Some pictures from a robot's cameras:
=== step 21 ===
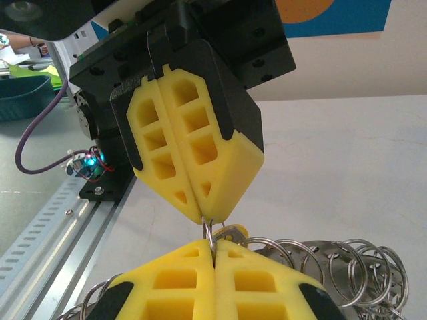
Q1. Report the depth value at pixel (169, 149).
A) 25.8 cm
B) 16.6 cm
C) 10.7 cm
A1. C)

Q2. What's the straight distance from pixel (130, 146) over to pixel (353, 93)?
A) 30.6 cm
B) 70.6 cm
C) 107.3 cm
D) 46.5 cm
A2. B)

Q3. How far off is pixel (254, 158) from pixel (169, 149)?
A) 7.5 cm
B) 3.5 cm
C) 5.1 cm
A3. B)

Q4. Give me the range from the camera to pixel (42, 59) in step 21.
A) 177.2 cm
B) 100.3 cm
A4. B)

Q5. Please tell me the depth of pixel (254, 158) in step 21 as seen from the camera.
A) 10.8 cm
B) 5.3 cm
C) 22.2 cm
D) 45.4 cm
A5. A)

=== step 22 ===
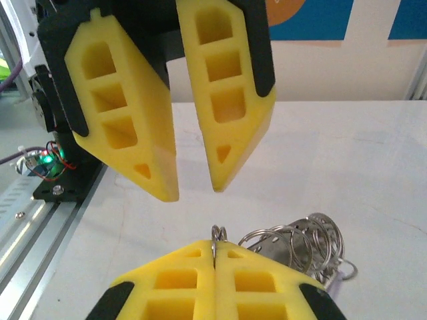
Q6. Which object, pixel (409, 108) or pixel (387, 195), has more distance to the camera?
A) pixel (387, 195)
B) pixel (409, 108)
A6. B)

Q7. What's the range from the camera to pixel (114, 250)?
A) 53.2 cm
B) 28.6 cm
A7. B)

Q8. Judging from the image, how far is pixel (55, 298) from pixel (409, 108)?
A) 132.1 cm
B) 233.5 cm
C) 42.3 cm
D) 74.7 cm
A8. D)

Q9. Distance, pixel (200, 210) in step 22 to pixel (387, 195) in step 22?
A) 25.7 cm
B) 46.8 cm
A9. A)

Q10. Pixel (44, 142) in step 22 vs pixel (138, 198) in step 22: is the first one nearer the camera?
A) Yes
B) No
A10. B)

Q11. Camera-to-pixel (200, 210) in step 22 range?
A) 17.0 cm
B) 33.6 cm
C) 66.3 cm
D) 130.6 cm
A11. B)

